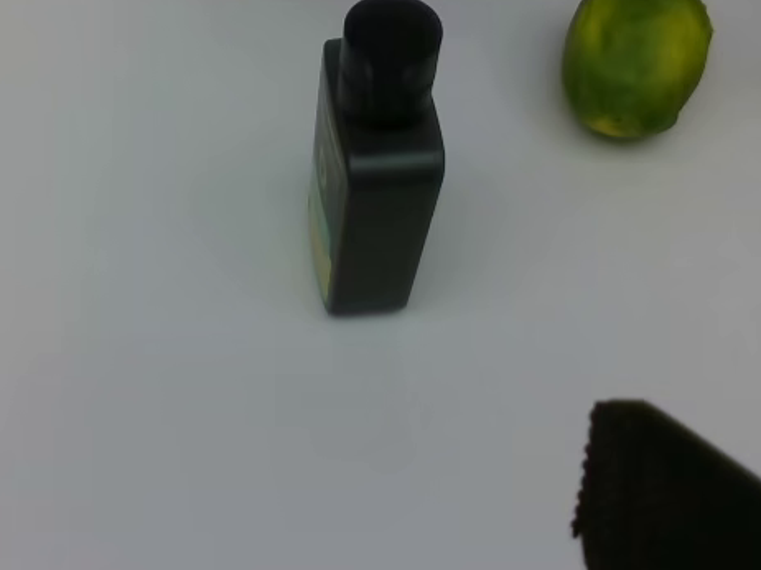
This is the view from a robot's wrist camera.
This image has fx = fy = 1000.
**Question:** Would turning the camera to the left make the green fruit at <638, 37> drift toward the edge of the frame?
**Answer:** Yes

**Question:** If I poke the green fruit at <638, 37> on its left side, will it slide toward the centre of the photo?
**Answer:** No

